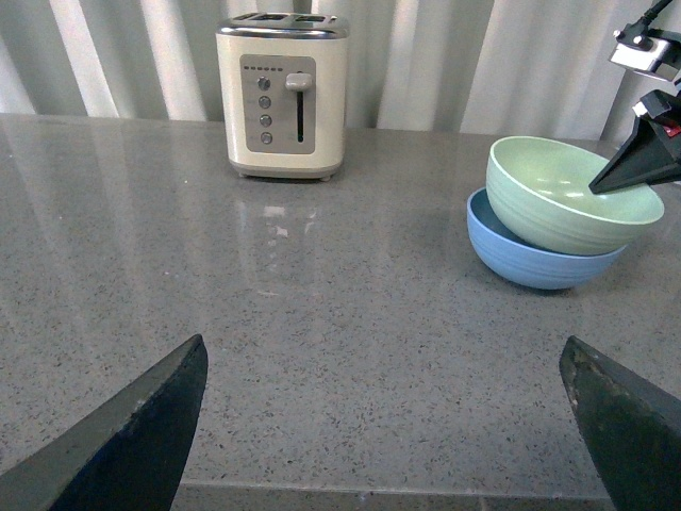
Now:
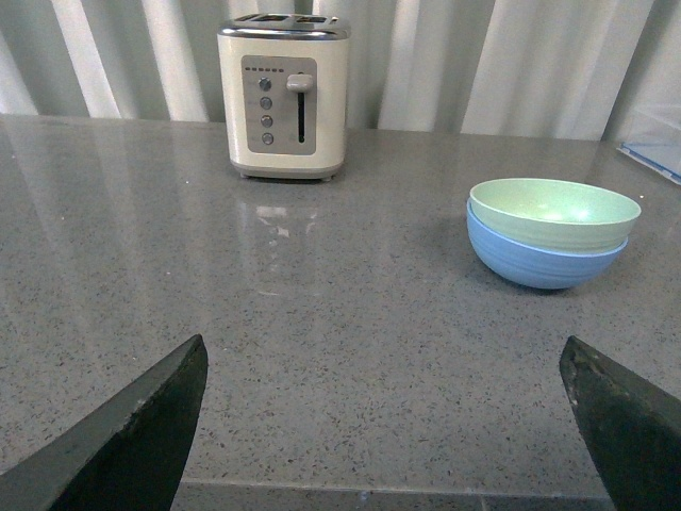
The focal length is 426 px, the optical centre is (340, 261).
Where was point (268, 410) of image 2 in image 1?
[267, 410]
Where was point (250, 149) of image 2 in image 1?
[249, 148]
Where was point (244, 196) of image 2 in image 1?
[243, 195]
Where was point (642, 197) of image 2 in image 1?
hidden
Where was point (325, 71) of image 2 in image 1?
[324, 70]
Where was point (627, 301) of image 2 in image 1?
[626, 301]
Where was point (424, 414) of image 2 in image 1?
[423, 415]
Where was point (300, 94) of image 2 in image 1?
[299, 93]
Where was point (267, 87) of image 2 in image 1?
[266, 86]
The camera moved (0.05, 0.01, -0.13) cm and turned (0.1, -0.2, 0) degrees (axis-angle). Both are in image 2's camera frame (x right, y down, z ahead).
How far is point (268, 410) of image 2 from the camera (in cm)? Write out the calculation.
Match in image 1: (267, 410)
Lens distortion: small
Without the rotation = (267, 410) rotated by (-0.1, 0.2, 0) degrees = (268, 411)
Parallax in y = 411 − 410 = 1 px, too small to triangulate
Depth by eye ≈ 26.2 cm
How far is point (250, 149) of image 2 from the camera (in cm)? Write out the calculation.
Match in image 1: (249, 148)
Lens distortion: small
Without the rotation = (249, 148) rotated by (-0.1, 0.2, 0) degrees = (251, 149)
Parallax in x = 251 − 250 = 1 px, too small to triangulate
Depth by eye ≈ 52.2 cm
